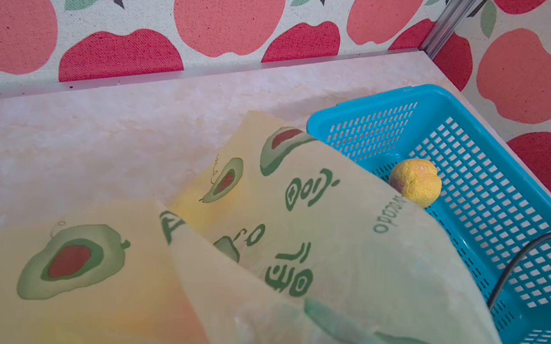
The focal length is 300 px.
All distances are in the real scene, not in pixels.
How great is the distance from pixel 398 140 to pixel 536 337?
0.974 ft

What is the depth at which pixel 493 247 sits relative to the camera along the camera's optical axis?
0.442 m

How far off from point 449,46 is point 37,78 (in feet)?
2.770

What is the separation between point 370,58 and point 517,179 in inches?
14.32

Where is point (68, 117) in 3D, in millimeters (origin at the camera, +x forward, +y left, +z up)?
(384, 272, 65)

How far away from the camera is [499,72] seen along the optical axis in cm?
69.7

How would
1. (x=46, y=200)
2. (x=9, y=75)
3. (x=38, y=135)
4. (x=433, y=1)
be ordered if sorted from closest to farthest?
(x=46, y=200) < (x=38, y=135) < (x=9, y=75) < (x=433, y=1)

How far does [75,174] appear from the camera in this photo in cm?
34.5

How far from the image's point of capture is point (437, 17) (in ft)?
2.480

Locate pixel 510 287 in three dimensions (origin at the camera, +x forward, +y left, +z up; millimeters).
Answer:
(429, -322, -151)

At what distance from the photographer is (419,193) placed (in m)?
0.429

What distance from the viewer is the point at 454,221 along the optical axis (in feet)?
1.559

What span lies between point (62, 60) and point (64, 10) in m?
0.068

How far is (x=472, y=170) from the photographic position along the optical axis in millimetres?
454

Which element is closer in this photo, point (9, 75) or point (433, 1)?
point (9, 75)

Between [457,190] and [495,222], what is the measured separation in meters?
0.062

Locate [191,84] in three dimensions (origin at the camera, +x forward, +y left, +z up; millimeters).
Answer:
(483, 135, 128)

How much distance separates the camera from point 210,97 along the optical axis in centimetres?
47.8

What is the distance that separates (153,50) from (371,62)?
17.13 inches

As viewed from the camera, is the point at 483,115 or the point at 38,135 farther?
the point at 483,115

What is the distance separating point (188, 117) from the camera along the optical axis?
444 millimetres

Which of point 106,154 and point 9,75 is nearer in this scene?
point 106,154

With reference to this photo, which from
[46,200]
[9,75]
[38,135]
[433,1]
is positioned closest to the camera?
[46,200]
